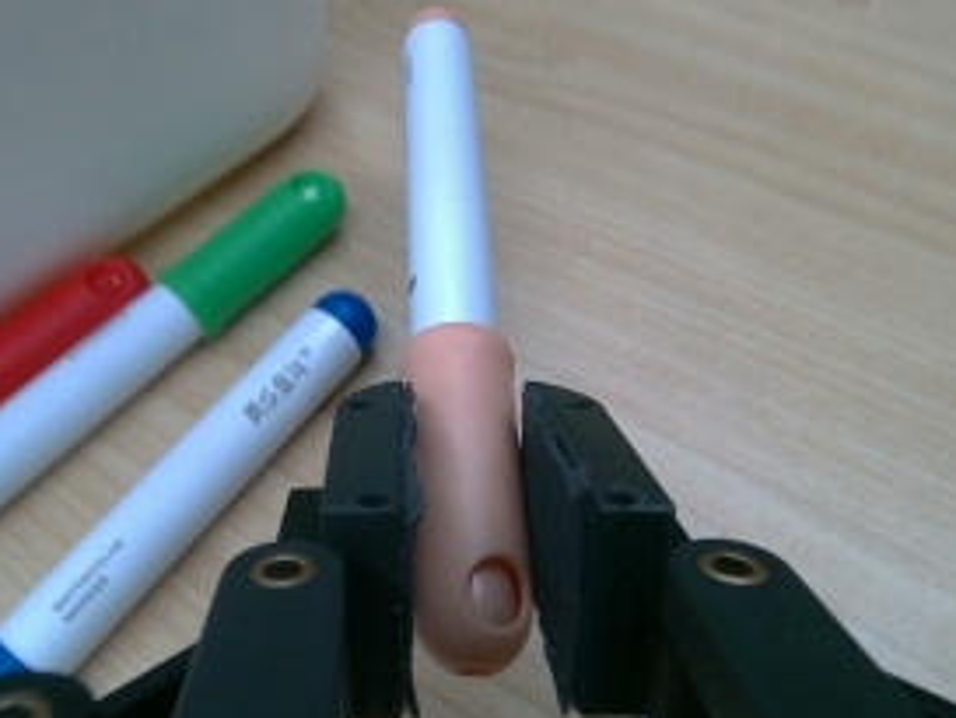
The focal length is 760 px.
Operator: From the camera's view, compared with the peach-capped marker @ (470, 586), is the green-capped marker @ (285, 225) right or left?
Robot: left
Operator: For the blue-capped marker @ (64, 618) to end up horizontally centred in the image, which way sideways does it need to move?
Robot: right
Operator: Is the green-capped marker @ (285, 225) more than 30 mm wide? Write 1 for yes and 0 for no.
Robot: 0
Operator: Moving the green-capped marker @ (285, 225) toward the peach-capped marker @ (470, 586): up or down, as seen in the picture?
Robot: down
